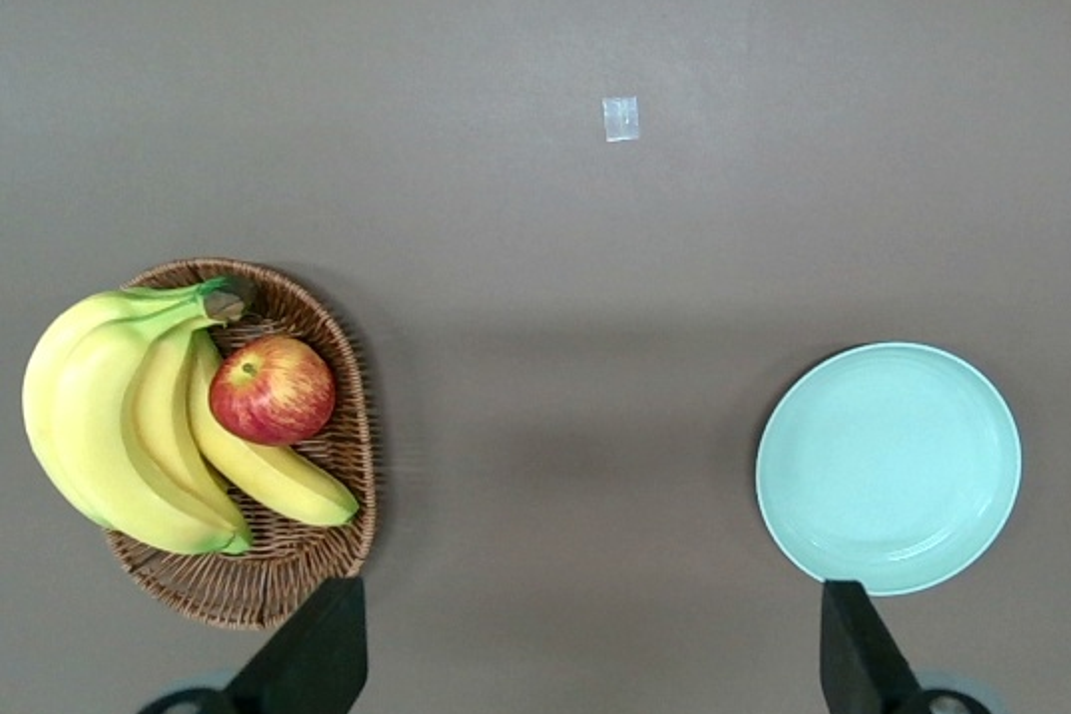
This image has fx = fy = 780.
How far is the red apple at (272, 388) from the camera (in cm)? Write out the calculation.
Actual size ≈ 7.3 cm
Edge pixels: (272, 336), (272, 443)
Size in the image = 443 - 336 = 107 px
Depth = focal length · actual size / size in the image = 780 · 7.3 / 107 = 53.2 cm
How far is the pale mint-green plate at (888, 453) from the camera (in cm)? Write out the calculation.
Actual size ≈ 19.6 cm
Edge pixels: (756, 468), (1020, 468)
Size in the image = 1020 - 756 = 264 px
Depth = focal length · actual size / size in the image = 780 · 19.6 / 264 = 57.9 cm
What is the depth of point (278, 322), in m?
0.558
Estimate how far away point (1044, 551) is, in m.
0.609
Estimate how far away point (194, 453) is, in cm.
52.5
